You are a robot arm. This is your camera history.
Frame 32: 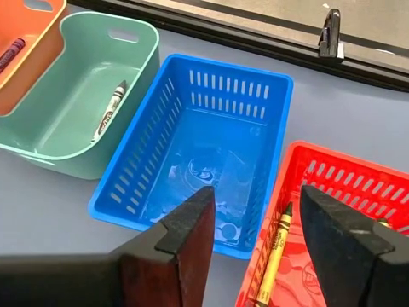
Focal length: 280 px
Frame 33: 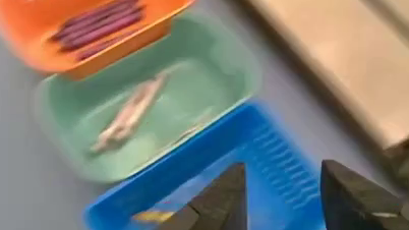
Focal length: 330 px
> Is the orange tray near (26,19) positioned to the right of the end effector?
No
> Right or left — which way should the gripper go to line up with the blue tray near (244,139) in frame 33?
left
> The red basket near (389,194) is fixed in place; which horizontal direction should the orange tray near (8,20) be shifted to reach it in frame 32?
right
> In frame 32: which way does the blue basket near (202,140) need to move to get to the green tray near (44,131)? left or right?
left
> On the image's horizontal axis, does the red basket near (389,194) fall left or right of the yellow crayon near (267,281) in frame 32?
right
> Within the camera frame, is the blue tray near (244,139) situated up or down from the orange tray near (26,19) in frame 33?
down
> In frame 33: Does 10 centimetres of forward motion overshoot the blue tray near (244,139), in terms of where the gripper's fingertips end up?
No
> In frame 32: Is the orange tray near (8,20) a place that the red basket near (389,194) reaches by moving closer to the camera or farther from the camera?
farther
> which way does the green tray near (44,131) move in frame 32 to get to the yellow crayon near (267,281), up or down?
down
